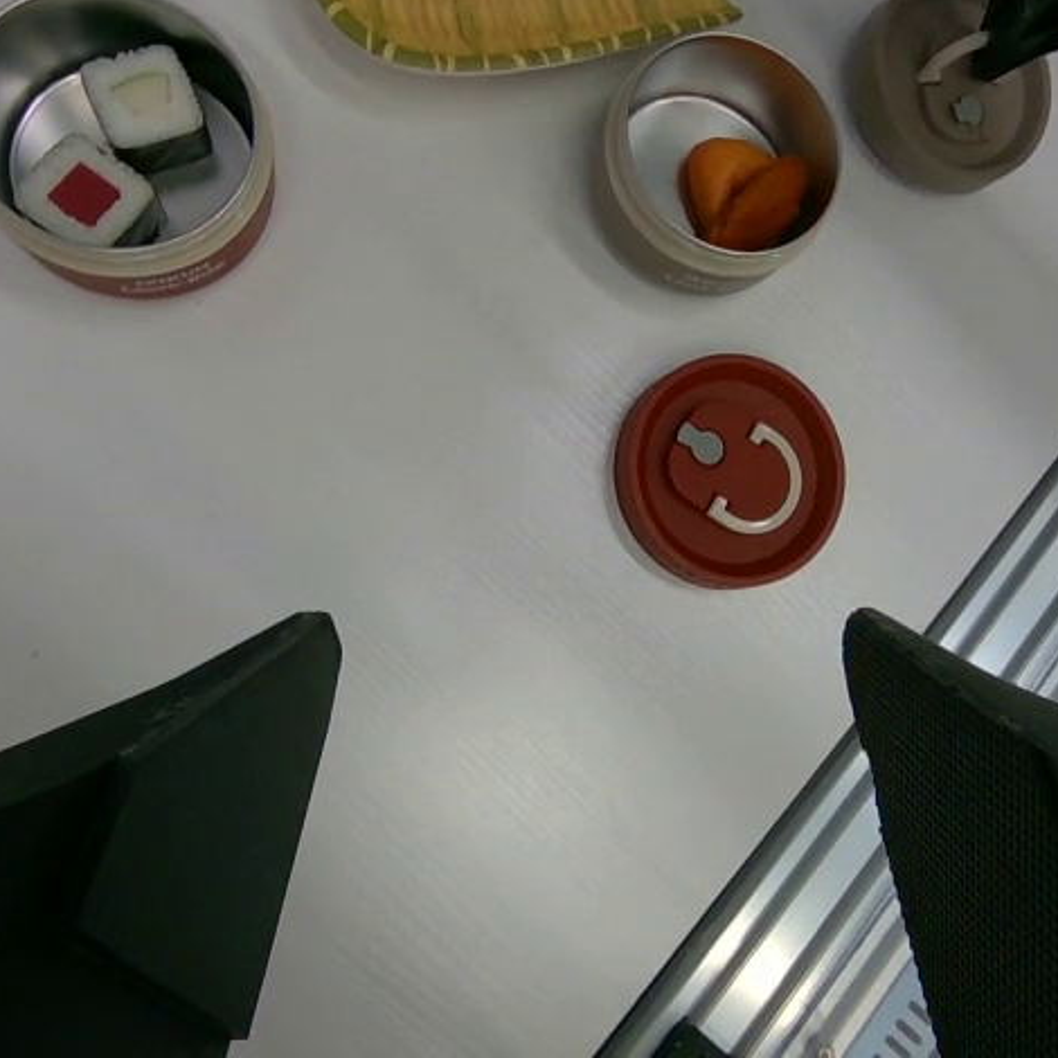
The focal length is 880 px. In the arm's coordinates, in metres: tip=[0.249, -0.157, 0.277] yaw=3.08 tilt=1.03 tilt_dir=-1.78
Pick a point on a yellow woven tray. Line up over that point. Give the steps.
Yellow woven tray: pixel (426, 23)
Spot straight below the gripper: (455, 642)
Gap right in the picture: about -0.022 m
Gap up in the picture: about 0.289 m
Picture right, in the arm's axes = (cos(yaw), sin(yaw)) = (cos(3.08), sin(3.08)) = (-0.998, 0.062)
Picture up, in the arm's axes = (-sin(yaw), cos(yaw)) = (-0.062, -0.998)
Move = gap right * picture right + gap up * picture up = -0.022 * (-0.998, 0.062) + 0.289 * (-0.062, -0.998) = (0.004, -0.290) m
Goal = tip + move = (0.249, -0.157) + (0.004, -0.290) = (0.253, -0.447) m
Distance to move = sqrt(0.004^2 + (-0.290)^2) = 0.290 m
Already lined up (within 0.02 m)? 0.290 >= 0.02, so no
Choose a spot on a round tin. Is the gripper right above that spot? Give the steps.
Round tin: pixel (16, 95)
Spot straight below the gripper: (455, 642)
Gap right in the picture: about -0.185 m
Gap up in the picture: about 0.218 m
Picture right, in the arm's axes = (cos(yaw), sin(yaw)) = (cos(3.08), sin(3.08)) = (-0.998, 0.062)
Picture up, in the arm's axes = (-sin(yaw), cos(yaw)) = (-0.062, -0.998)
Move = gap right * picture right + gap up * picture up = -0.185 * (-0.998, 0.062) + 0.218 * (-0.062, -0.998) = (0.171, -0.229) m
Goal = tip + move = (0.249, -0.157) + (0.171, -0.229) = (0.420, -0.386) m
Distance to move = sqrt(0.171^2 + (-0.229)^2) = 0.286 m
Lined up (within 0.02 m)? 0.286 >= 0.02, so no
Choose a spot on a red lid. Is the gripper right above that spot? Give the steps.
Red lid: pixel (728, 451)
Spot straight below the gripper: (455, 642)
Gap right in the picture: about 0.129 m
Gap up in the picture: about 0.091 m
Picture right, in the arm's axes = (cos(yaw), sin(yaw)) = (cos(3.08), sin(3.08)) = (-0.998, 0.062)
Picture up, in the arm's axes = (-sin(yaw), cos(yaw)) = (-0.062, -0.998)
Move = gap right * picture right + gap up * picture up = 0.129 * (-0.998, 0.062) + 0.091 * (-0.062, -0.998) = (-0.134, -0.083) m
Goal = tip + move = (0.249, -0.157) + (-0.134, -0.083) = (0.115, -0.240) m
Distance to move = sqrt((-0.134)^2 + (-0.083)^2) = 0.158 m
Lined up (within 0.02 m)? 0.158 >= 0.02, so no
